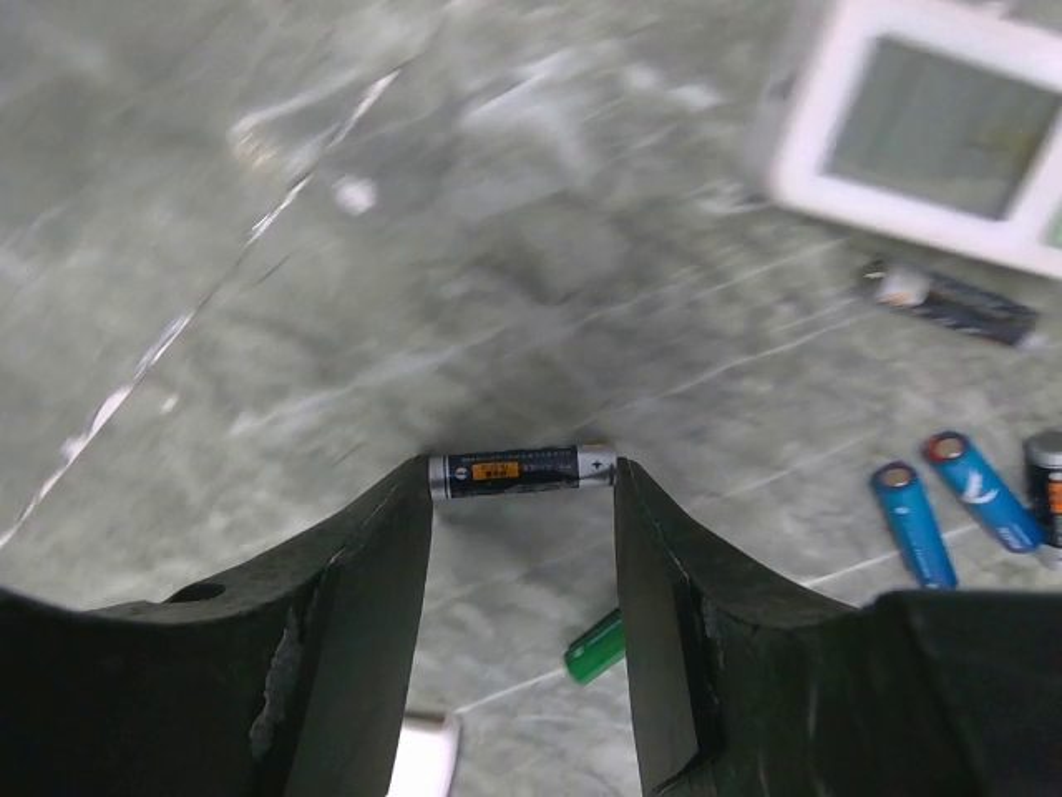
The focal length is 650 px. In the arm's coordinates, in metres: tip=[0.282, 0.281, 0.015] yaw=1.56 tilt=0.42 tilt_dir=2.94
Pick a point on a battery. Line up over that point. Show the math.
Battery: pixel (569, 465)
Going straight down, the gripper lands at: (519, 476)
Gap right in the image ≈ 0.011 m
Gap up in the image ≈ 0.003 m
Image right, in the arm's axes = (cos(yaw), sin(yaw)) = (cos(1.56), sin(1.56)) = (0.011, 1.000)
Image up, in the arm's axes = (-sin(yaw), cos(yaw)) = (-1.000, 0.011)
Move = gap right × image right + gap up × image up = 0.011 × (0.011, 1.000) + 0.003 × (-1.000, 0.011) = (-0.003, 0.011) m
Goal = tip + move = (0.282, 0.281) + (-0.003, 0.011) = (0.279, 0.292) m
Distance to move = √((-0.003)² + 0.011²) = 0.011 m
Lined up to begin with (within 0.02 m)? 0.011 < 0.02, so yes
